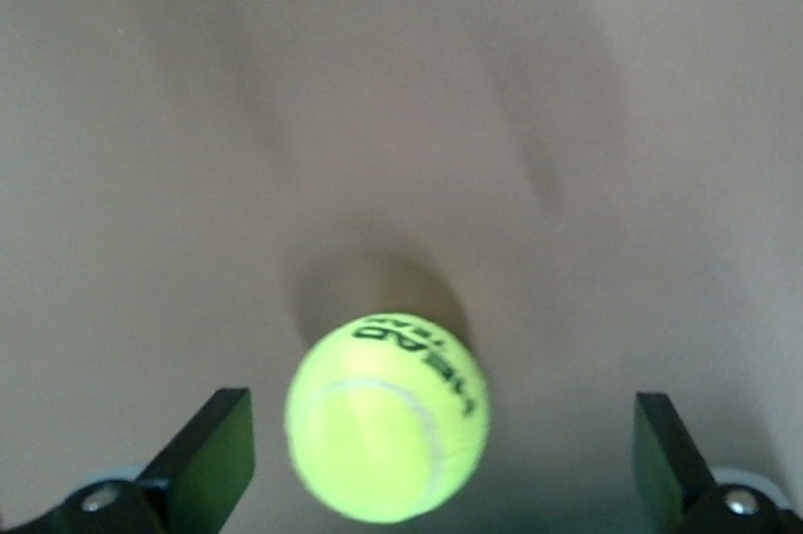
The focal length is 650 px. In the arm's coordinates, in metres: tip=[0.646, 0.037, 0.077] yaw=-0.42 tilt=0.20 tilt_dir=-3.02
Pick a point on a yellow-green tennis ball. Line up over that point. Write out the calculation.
Yellow-green tennis ball: pixel (385, 424)
Spot straight below the gripper: (497, 287)
Offset right in the picture ≈ -0.022 m
Offset up in the picture ≈ -0.016 m
Picture right, in the arm's axes = (cos(yaw), sin(yaw)) = (cos(-0.42), sin(-0.42)) = (0.913, -0.408)
Picture up, in the arm's axes = (-sin(yaw), cos(yaw)) = (0.408, 0.913)
Move = offset right * picture right + offset up * picture up = -0.022 * (0.913, -0.408) + (-0.016) * (0.408, 0.913) = (-0.027, -0.006) m
Target = tip + move = (0.646, 0.037) + (-0.027, -0.006) = (0.619, 0.031) m
Distance to move = sqrt((-0.027)^2 + (-0.006)^2) = 0.028 m
Lined up before the move (within 0.02 m)? 0.028 >= 0.02, so no
